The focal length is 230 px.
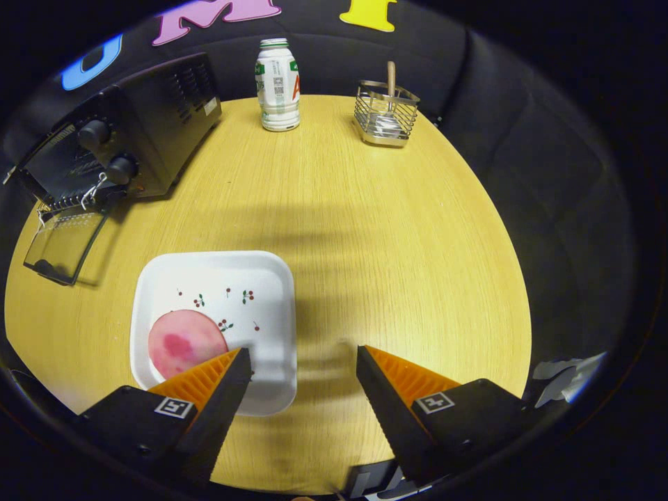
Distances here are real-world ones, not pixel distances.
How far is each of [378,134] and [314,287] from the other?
26.8 cm

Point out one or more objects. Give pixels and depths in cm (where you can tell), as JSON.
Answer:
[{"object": "wooden handle", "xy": [390, 76]}, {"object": "tabletop", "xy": [396, 229], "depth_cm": 23.8}]

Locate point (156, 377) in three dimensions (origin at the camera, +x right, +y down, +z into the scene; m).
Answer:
(-0.160, 0.136, 0.130)

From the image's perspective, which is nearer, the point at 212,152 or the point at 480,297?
the point at 480,297

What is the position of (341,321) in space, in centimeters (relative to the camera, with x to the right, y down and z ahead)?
(0.7, 6.8, 18.5)

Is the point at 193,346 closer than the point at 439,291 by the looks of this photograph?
Yes

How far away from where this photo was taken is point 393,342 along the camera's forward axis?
18.1 cm

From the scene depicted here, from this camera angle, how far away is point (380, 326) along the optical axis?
18.7 centimetres

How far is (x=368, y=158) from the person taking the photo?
0.968ft

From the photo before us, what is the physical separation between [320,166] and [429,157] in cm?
18.7

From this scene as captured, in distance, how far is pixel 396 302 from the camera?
0.199 meters

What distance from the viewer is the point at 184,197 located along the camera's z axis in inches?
9.11

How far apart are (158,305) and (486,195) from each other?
18.28 inches

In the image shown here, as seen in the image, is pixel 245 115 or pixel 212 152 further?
pixel 245 115

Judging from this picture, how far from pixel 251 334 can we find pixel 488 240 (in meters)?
0.304

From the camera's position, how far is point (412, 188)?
27.4cm

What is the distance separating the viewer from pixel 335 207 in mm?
244

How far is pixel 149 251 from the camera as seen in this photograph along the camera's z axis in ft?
0.630
